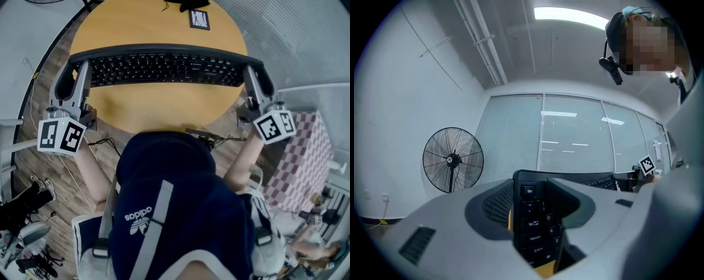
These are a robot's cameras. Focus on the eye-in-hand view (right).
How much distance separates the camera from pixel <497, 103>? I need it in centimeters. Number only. 139.6
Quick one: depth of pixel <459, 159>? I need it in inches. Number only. 31.1
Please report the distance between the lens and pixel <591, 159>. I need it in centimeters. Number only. 90.7
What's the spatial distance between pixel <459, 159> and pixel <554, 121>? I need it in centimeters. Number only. 134.3
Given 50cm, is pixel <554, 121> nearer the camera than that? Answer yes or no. No
